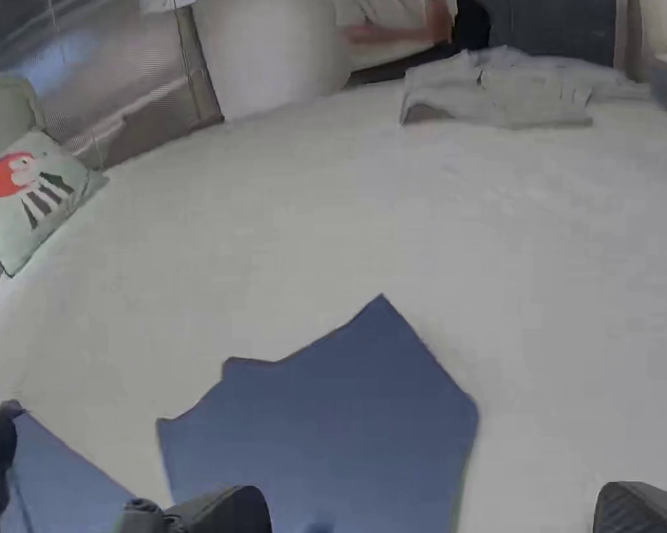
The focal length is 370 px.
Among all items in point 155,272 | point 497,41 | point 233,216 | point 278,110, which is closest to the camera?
point 155,272

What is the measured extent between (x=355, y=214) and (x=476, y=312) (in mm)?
165

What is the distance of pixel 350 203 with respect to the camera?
1.164 ft

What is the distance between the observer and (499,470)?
4.96 inches

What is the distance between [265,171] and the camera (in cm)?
52.0

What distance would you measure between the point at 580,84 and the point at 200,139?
2.941ft

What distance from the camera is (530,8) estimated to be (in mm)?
1764

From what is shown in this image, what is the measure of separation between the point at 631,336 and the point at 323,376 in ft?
0.575

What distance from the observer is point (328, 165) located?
0.461 m

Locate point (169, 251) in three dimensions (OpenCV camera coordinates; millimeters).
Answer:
(-190, -22, 406)

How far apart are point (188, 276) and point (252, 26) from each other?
249.5 cm

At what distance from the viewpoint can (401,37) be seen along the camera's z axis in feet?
3.614

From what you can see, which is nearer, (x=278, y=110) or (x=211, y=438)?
(x=211, y=438)

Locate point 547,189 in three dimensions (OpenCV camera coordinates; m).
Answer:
(0.189, -0.077, 0.291)

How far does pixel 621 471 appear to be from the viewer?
102mm

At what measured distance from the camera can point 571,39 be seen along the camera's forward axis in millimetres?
1795

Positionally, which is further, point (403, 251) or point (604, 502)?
point (403, 251)

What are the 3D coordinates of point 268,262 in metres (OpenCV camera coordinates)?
(-0.056, -0.004, 0.313)

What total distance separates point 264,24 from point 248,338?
2.579 metres

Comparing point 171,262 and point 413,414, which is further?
point 171,262

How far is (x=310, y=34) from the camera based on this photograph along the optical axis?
2151 millimetres

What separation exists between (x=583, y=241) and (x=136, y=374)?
1.149 ft

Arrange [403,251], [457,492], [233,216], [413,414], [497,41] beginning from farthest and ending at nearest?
[497,41], [233,216], [403,251], [413,414], [457,492]
